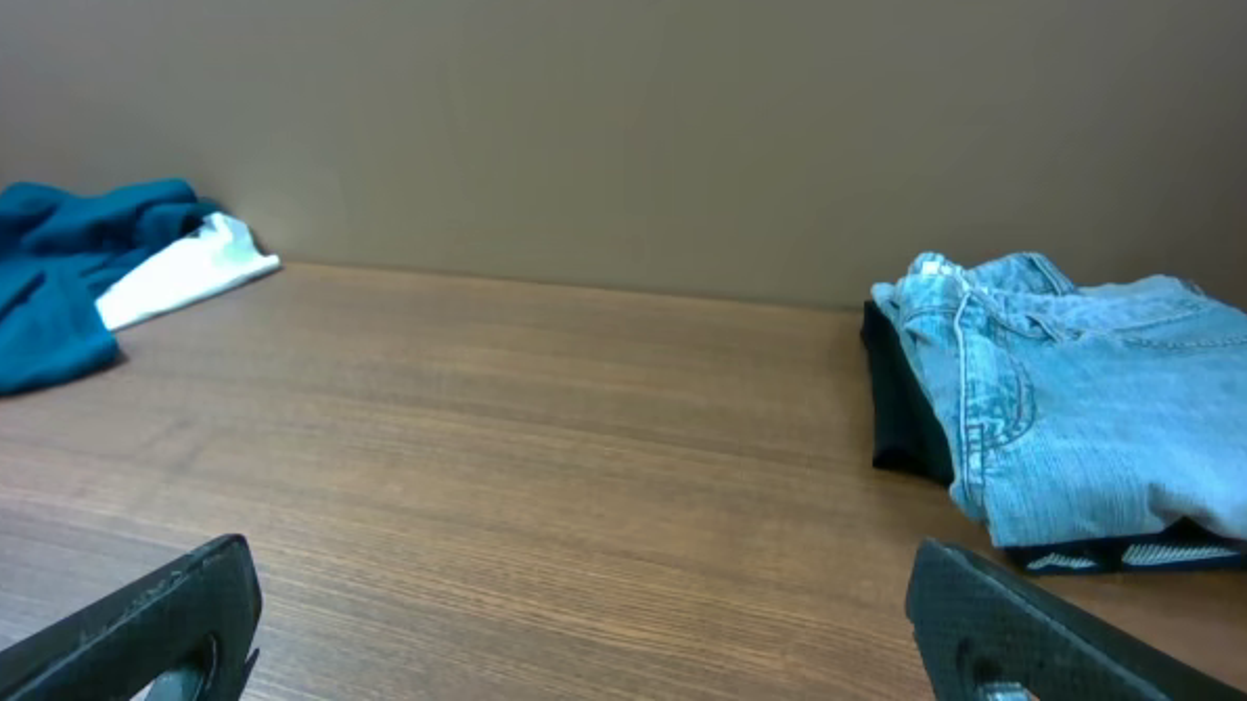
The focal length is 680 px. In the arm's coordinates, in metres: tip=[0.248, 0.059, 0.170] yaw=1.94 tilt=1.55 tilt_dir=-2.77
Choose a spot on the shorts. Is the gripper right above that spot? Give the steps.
Shorts: at (1107, 396)
Where the gripper would land: below the picture
Error right in the picture ~ 0.260 m
Error up in the picture ~ 0.228 m
Picture right, in the arm's axes = (cos(yaw), sin(yaw)) = (cos(1.94), sin(1.94)) = (-0.361, 0.933)
Picture up, in the arm's axes = (-sin(yaw), cos(yaw)) = (-0.933, -0.361)
Move = error right * picture right + error up * picture up = 0.260 * (-0.361, 0.933) + 0.228 * (-0.933, -0.361) = (-0.307, 0.160) m
Target = tip + move = (0.248, 0.059) + (-0.307, 0.160) = (-0.059, 0.219) m
Distance to move = sqrt((-0.307)**2 + 0.160**2) = 0.346 m
Lined up (within 0.02 m)? 0.346 >= 0.02, so no
